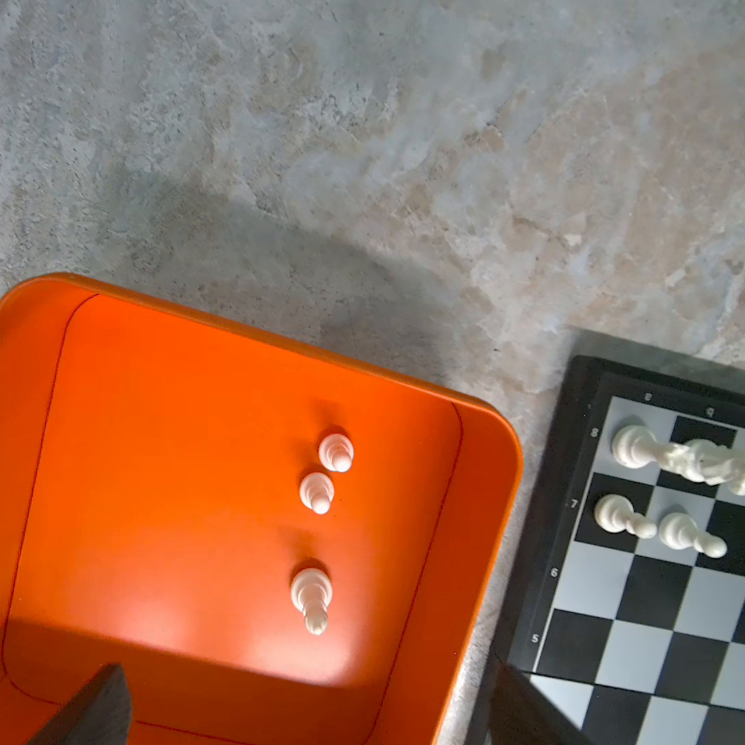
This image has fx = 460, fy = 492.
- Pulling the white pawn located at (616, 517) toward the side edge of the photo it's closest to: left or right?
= right
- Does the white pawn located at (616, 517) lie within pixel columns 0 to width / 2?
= no
